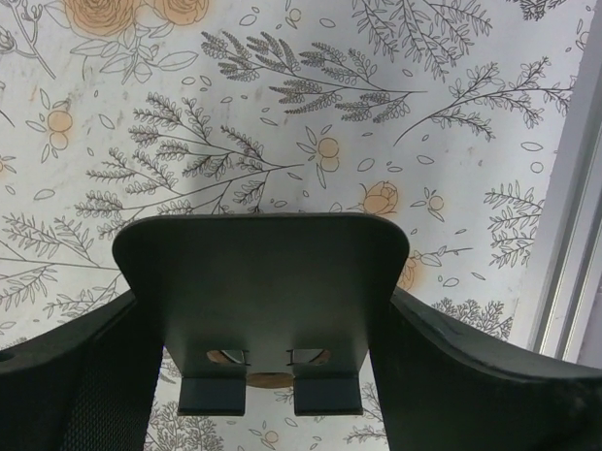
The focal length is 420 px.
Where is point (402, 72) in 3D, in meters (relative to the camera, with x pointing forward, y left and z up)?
(0.217, -0.051, 0.078)

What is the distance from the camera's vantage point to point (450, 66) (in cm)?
21.9

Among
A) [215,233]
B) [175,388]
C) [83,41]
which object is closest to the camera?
[215,233]

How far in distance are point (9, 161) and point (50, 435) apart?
19.5 centimetres

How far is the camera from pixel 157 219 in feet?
0.268

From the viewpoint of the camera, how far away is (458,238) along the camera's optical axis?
0.230m

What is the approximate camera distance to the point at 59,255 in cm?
21.4

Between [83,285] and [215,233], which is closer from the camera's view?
[215,233]

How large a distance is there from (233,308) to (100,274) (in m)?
0.140

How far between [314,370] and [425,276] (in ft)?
0.351

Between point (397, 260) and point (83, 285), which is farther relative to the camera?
point (83, 285)

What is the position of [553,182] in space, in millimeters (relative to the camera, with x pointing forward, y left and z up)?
(231, -133, 22)

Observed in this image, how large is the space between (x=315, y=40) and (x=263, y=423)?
0.208 metres

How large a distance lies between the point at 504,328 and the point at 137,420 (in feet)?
0.672

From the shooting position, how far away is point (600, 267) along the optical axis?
25.5 cm

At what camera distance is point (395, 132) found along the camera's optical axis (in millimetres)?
221

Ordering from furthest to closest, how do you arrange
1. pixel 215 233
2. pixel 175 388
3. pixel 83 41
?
1. pixel 175 388
2. pixel 83 41
3. pixel 215 233

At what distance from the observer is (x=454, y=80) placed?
0.721 ft

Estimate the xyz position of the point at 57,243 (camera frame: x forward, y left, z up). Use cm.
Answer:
(21.3, 13.0, -1.0)

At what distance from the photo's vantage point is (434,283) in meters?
0.232

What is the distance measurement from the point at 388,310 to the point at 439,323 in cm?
1.7

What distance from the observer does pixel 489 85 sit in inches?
8.72
